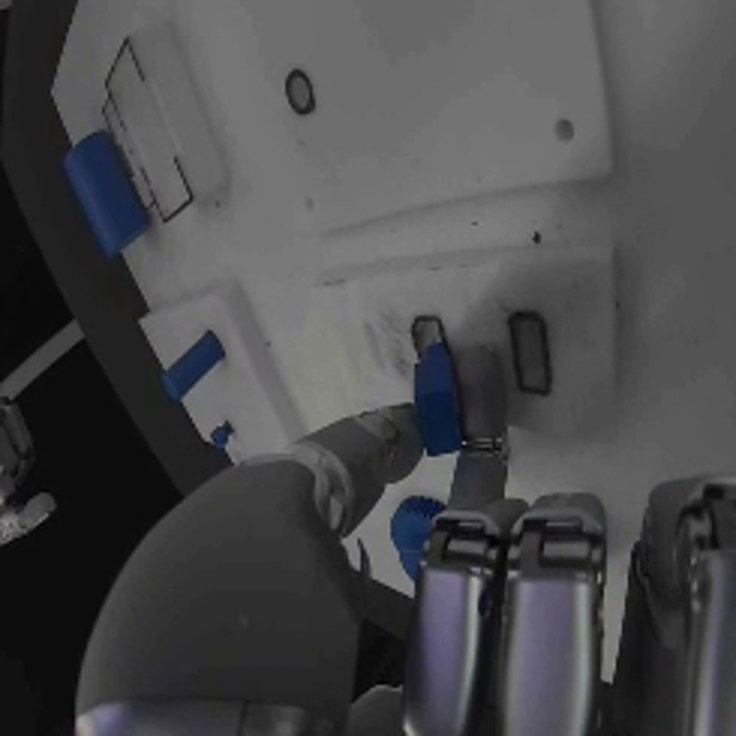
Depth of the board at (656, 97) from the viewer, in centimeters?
7.3 centimetres
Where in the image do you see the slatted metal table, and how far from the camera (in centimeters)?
No slatted metal table in view, so I can't say.
